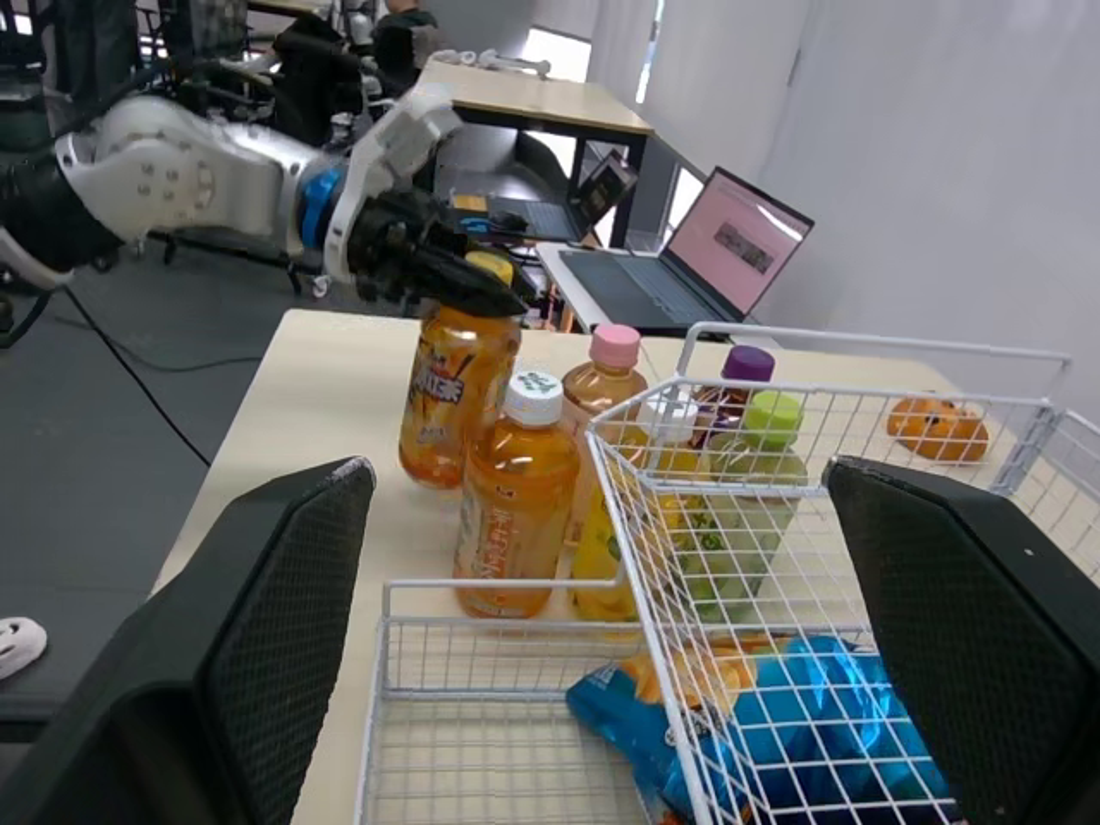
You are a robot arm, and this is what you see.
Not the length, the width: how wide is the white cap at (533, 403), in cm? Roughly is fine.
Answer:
3 cm
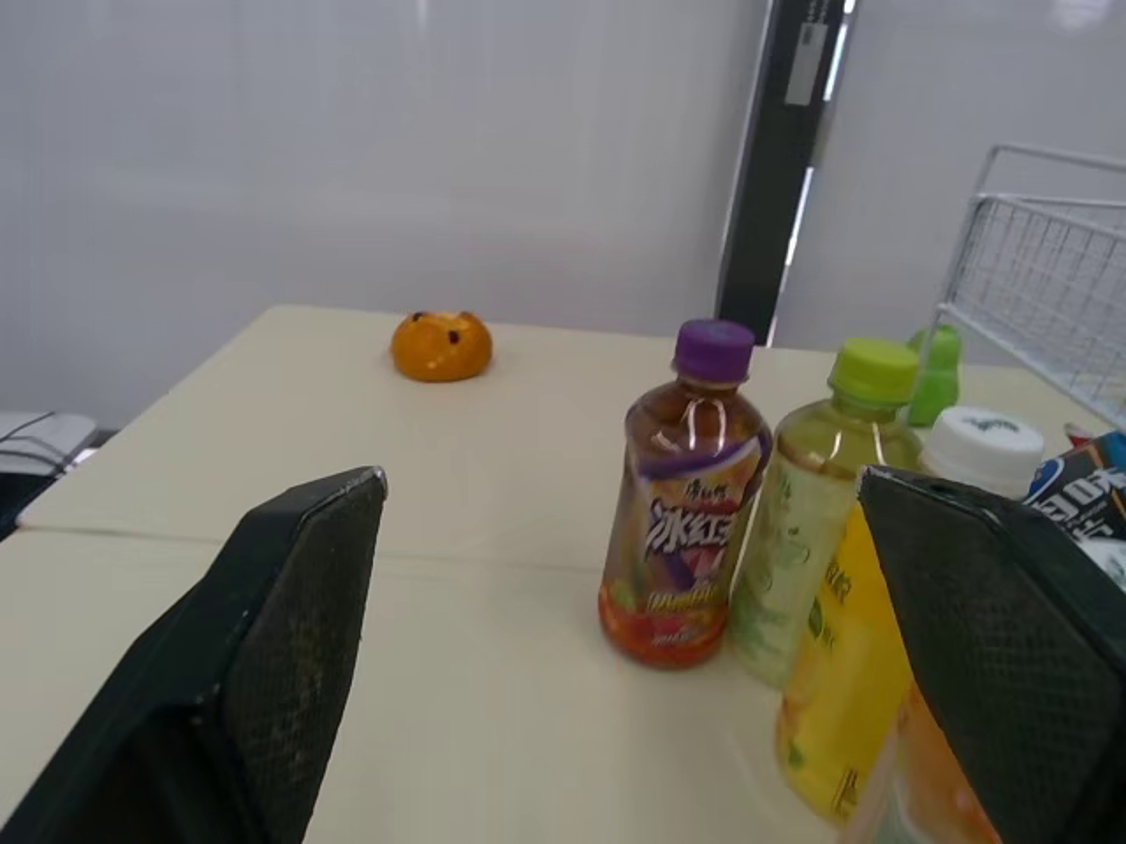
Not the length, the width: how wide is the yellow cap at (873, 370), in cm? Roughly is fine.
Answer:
3 cm
